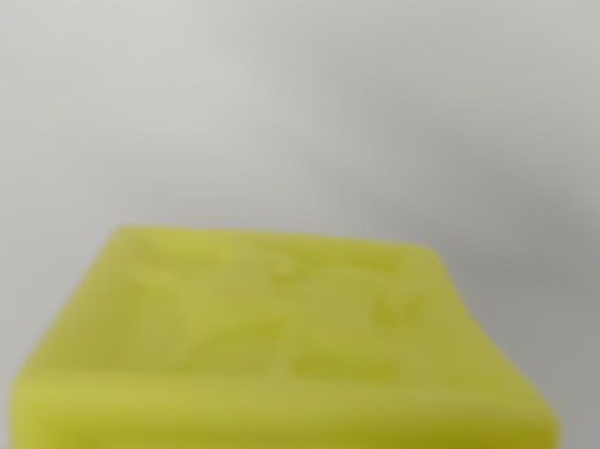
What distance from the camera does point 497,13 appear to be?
0.940 ft

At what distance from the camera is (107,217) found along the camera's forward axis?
0.990 feet

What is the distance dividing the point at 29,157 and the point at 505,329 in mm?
234

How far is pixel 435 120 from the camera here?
0.976 ft

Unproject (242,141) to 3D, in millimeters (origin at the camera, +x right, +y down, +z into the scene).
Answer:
(-25, -37, 296)

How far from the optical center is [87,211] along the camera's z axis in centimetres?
30.1

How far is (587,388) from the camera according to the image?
0.335 metres

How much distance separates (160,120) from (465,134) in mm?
134

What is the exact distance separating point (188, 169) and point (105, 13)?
73 mm

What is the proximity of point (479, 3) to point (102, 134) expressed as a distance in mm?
169

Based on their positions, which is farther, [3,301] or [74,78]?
[3,301]

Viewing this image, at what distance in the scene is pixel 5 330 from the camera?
1.031 feet

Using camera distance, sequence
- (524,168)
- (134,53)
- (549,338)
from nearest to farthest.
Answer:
(134,53) → (524,168) → (549,338)

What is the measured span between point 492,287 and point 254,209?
4.64 inches

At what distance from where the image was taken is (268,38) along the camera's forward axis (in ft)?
0.935

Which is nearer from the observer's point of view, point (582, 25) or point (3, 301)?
point (582, 25)

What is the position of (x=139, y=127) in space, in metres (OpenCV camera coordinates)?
(-0.071, -0.043, 0.292)

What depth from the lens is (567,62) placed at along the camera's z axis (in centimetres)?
29.3

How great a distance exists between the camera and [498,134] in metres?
0.300

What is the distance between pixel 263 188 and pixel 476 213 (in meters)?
0.098

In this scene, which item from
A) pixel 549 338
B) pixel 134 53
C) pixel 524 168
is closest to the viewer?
pixel 134 53

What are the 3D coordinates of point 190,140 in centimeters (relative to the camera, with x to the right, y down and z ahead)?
(-4.8, -3.7, 29.5)
